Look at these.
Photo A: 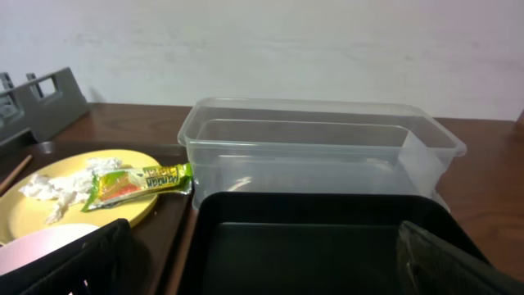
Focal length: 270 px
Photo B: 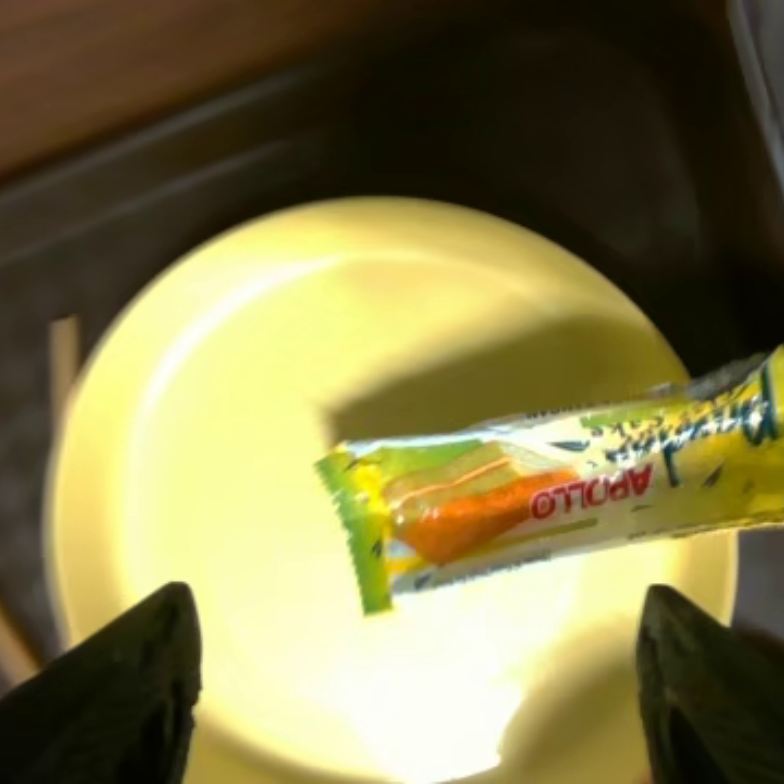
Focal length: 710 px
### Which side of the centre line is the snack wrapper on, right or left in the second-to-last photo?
left

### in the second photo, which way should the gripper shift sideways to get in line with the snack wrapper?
right

